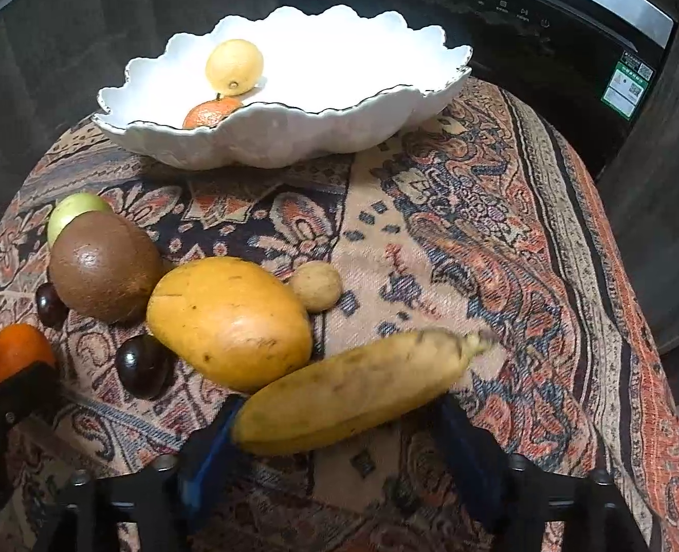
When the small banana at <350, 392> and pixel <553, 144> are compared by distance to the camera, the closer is the small banana at <350, 392>.
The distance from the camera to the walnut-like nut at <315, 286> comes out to 12.9 cm.
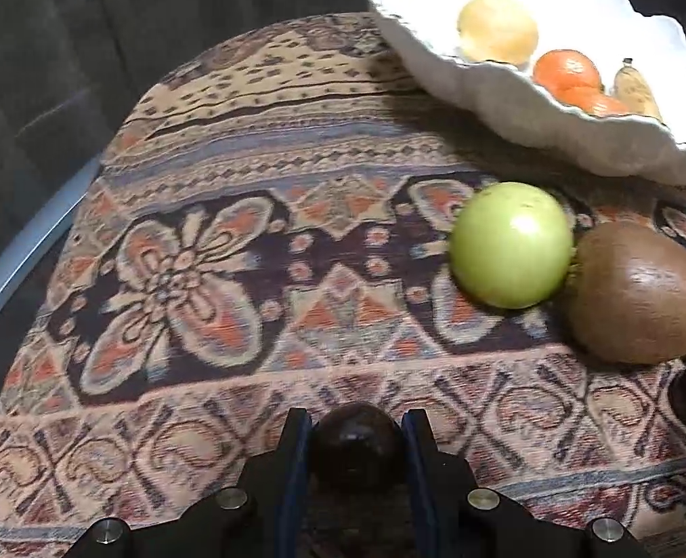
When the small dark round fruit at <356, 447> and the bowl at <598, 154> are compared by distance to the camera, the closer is the small dark round fruit.
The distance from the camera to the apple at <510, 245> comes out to 13.3 cm.
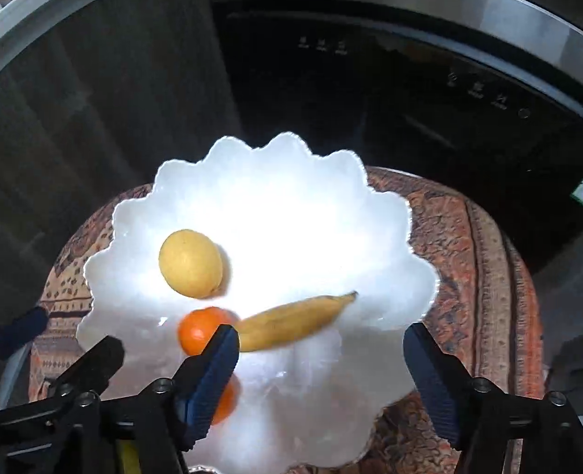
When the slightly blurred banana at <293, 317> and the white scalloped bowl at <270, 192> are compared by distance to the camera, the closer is the slightly blurred banana.
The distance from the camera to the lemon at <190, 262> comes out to 21.7 cm.
